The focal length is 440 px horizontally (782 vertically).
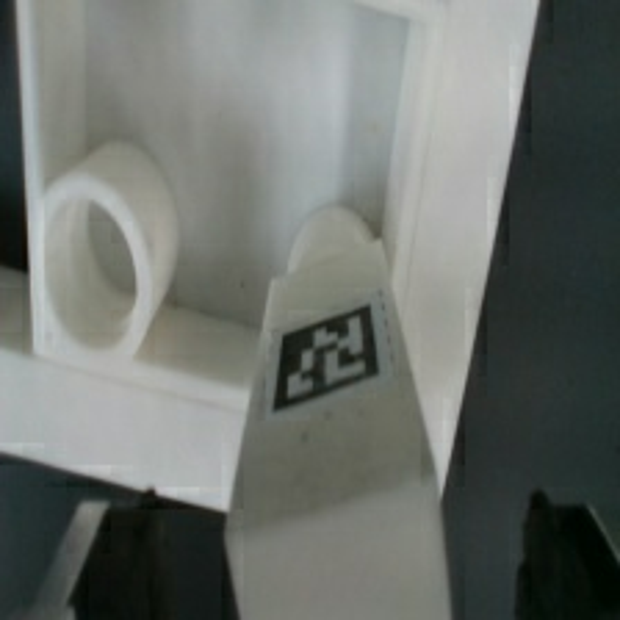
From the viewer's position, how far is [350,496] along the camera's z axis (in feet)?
0.20

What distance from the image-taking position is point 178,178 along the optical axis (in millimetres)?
141

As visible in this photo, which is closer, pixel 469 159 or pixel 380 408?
pixel 380 408

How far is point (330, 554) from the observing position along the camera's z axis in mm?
63

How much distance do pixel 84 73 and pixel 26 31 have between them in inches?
0.95

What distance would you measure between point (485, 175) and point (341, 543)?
0.247ft

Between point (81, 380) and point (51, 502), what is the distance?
0.06 meters

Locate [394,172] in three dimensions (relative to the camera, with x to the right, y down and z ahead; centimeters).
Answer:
(2.4, -2.3, 13.2)

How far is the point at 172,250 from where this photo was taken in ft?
0.46

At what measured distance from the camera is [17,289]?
0.473 ft

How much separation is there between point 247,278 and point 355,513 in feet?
0.31

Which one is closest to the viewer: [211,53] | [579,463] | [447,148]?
[447,148]

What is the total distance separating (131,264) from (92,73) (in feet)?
0.12

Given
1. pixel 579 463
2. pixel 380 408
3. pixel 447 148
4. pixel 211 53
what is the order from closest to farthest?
pixel 380 408
pixel 447 148
pixel 211 53
pixel 579 463

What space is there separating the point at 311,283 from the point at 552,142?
8.4cm

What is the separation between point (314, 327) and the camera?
97 millimetres

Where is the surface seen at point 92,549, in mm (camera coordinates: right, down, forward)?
(-36, 22, 70)

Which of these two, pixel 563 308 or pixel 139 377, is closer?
pixel 139 377

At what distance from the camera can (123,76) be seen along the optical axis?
0.13 m

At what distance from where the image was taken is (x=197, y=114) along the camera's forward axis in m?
0.14

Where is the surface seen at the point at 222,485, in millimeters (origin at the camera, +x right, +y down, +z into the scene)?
(-28, 31, 134)

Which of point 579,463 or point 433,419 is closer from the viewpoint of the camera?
point 433,419

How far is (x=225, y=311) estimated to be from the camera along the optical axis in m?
0.15
